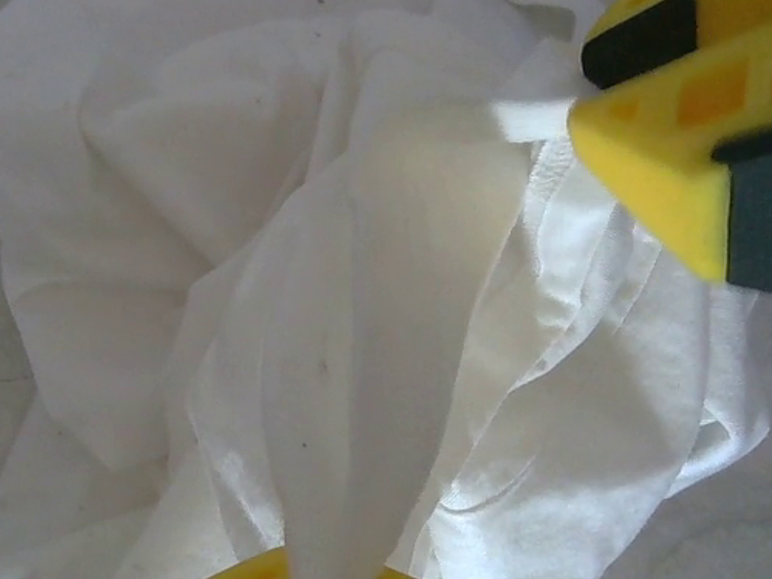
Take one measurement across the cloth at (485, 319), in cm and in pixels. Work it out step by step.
Physical size ≈ 22.8 cm
Opposite edges: (25, 342), (748, 307)
Size in the image = √((748 - 25)² + (342 - 307)²) = 724 px
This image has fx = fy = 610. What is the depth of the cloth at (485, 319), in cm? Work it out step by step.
Distance = focal length × physical size / size in the image = 610 × 22.8 / 724 = 19.2 cm
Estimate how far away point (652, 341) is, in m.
0.175
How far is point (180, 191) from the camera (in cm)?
18.5
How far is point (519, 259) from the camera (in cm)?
15.7
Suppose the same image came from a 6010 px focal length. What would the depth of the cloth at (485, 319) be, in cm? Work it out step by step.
Distance = focal length × physical size / size in the image = 6010 × 22.8 / 724 = 189.3 cm
